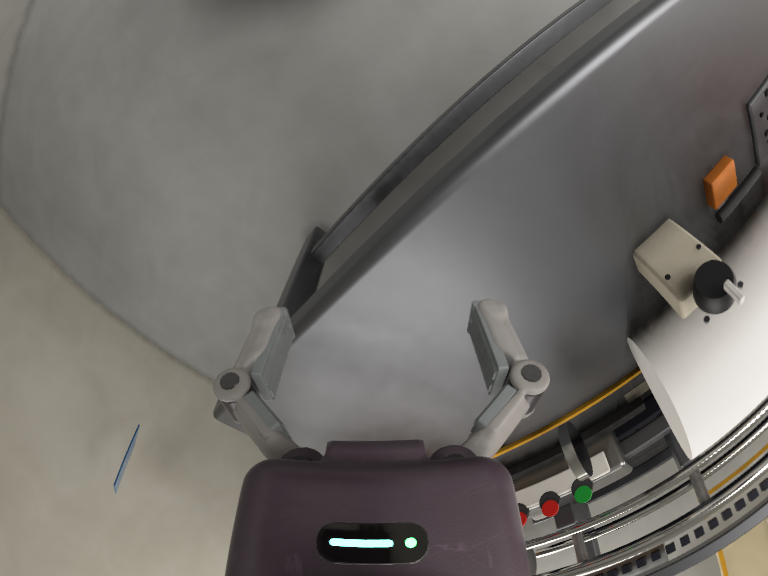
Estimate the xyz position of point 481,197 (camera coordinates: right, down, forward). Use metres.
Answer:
(0.096, -0.089, 0.286)

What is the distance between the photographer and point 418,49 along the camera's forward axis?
771mm

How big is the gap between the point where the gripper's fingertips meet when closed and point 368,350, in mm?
301

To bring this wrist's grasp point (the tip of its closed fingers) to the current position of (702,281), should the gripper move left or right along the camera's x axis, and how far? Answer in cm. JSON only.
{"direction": "right", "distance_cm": 32.6}

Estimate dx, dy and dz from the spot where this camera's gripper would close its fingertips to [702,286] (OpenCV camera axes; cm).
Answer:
(32.3, -1.3, 7.5)

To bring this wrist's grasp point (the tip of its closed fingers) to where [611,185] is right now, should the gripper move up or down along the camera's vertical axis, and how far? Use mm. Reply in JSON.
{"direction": "up", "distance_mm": 126}

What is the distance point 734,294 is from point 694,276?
5.9 cm

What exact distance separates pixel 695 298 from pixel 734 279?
52mm

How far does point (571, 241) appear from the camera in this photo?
31.2 cm

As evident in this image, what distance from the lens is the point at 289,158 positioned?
985 millimetres

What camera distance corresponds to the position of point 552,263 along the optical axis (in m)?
0.330

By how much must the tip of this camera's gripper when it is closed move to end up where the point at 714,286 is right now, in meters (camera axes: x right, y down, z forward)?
(0.330, -0.013, 0.062)

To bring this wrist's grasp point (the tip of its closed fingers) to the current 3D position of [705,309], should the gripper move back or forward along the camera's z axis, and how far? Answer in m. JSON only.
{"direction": "forward", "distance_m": 0.074}

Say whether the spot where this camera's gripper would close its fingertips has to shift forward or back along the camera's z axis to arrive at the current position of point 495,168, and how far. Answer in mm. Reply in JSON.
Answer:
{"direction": "forward", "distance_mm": 149}

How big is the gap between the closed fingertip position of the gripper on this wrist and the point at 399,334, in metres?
0.279

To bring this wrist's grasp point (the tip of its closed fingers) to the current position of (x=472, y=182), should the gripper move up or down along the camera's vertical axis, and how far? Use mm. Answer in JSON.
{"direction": "up", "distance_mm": 113}

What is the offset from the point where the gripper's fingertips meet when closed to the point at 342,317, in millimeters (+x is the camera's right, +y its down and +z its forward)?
(-49, 25, 257)

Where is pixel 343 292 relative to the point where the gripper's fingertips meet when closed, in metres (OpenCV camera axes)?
(-0.045, -0.006, 0.236)

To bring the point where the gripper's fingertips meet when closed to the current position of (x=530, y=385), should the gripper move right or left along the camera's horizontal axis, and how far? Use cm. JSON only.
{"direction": "right", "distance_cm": 4.4}

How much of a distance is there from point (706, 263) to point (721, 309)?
52 millimetres
